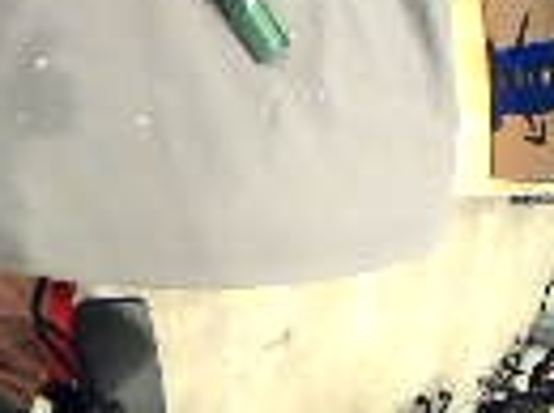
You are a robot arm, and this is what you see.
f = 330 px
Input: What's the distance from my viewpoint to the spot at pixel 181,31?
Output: 0.185 metres, roughly.
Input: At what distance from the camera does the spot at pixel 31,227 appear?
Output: I'd say 0.159 metres.
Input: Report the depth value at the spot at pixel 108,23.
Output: About 0.157 metres from the camera.
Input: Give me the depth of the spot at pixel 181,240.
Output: Looks like 0.216 metres.
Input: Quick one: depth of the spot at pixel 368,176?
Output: Around 0.314 metres.
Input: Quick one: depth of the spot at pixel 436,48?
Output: Estimated at 0.364 metres.
